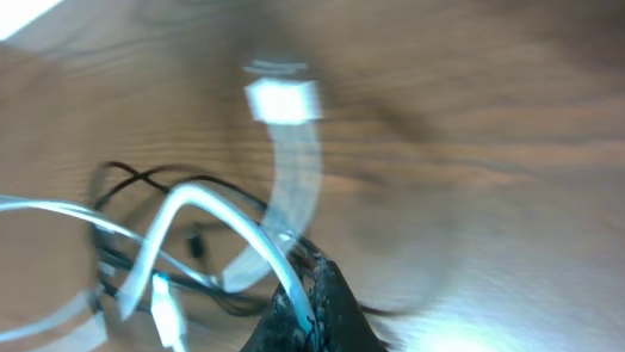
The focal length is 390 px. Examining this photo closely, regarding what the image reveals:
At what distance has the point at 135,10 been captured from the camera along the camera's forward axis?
1.645 ft

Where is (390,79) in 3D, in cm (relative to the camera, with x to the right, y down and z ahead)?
(6.1, -7.5, 30.0)

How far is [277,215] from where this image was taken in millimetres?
355

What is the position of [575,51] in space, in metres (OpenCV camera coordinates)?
(0.160, -0.076, 0.236)

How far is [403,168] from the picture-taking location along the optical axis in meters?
0.29

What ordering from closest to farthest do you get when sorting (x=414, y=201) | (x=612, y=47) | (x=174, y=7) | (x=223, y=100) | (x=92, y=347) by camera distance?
1. (x=612, y=47)
2. (x=414, y=201)
3. (x=223, y=100)
4. (x=174, y=7)
5. (x=92, y=347)

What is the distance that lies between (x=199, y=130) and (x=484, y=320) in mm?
320

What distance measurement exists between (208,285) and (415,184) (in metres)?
0.24

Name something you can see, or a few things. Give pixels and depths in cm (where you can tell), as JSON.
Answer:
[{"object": "white cable", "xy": [296, 186]}, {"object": "tabletop", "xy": [520, 131], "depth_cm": 25.0}, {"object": "black cable", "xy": [150, 172]}]

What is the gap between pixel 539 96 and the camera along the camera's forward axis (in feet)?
0.81

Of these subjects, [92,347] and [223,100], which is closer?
[223,100]

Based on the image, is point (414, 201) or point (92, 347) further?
point (92, 347)

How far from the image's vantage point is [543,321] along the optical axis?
9.44 inches

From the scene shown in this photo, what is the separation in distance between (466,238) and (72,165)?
1.841 feet

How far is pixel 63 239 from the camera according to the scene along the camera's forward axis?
0.57 metres

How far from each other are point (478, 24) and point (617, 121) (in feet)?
0.34

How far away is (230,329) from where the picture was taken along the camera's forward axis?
0.38 meters

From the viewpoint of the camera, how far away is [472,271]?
0.26m
